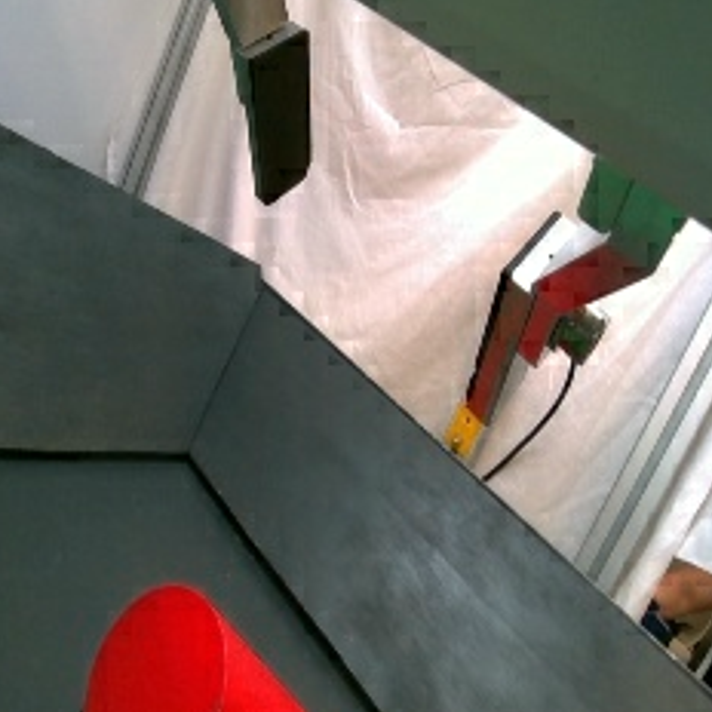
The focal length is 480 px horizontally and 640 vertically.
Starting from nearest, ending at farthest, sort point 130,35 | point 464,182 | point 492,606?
point 492,606 → point 464,182 → point 130,35

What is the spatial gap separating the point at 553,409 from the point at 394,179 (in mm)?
348

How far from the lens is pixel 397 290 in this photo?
681mm

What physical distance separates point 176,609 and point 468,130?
647 millimetres

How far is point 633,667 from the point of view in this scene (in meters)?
0.408

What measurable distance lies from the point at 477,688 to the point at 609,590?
0.595 ft

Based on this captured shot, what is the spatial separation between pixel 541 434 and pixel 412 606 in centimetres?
24.3

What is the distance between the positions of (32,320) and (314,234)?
18.21 inches

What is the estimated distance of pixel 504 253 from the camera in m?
0.609

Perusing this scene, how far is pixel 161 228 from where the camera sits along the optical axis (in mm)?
526

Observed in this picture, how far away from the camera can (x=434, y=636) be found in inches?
16.37

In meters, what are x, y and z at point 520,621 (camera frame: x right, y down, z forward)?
(0.146, 0.177, 0.425)

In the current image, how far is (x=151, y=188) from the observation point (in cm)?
95.5

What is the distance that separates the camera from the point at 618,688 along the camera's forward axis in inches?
15.64

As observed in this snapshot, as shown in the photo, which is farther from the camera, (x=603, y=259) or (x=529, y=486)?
(x=529, y=486)

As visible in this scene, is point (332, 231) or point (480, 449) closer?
point (480, 449)

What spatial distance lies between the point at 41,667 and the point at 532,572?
393 millimetres

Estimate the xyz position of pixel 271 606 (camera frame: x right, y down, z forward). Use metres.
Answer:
(-0.075, 0.168, 0.423)

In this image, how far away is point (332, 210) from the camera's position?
0.778 metres

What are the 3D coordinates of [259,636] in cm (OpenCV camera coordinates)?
(-7.9, 17.2, 38.4)

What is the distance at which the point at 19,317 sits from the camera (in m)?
0.383

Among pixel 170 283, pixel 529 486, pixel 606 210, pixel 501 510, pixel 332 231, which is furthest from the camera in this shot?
pixel 332 231

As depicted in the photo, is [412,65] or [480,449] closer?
[480,449]
